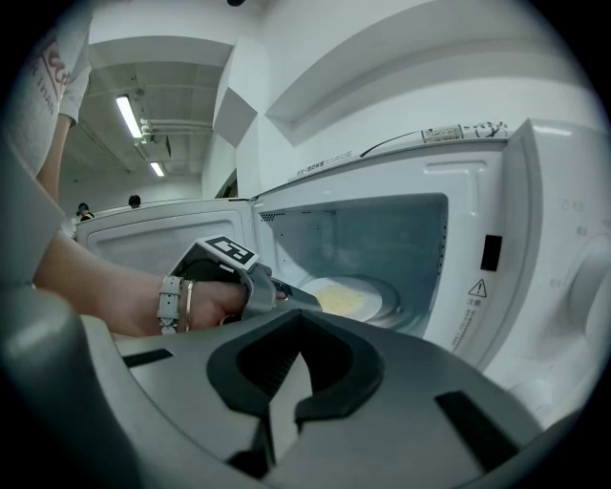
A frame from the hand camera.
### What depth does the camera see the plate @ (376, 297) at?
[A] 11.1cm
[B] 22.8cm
[B]

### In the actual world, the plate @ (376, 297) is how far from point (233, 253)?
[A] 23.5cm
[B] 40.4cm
[A]

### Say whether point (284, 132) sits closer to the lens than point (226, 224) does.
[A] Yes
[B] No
[B]

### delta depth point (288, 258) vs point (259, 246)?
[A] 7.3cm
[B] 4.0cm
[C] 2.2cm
[A]

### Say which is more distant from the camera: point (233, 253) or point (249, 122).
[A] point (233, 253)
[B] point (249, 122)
[B]

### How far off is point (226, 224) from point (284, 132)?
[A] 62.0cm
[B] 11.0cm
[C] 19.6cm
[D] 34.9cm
[A]

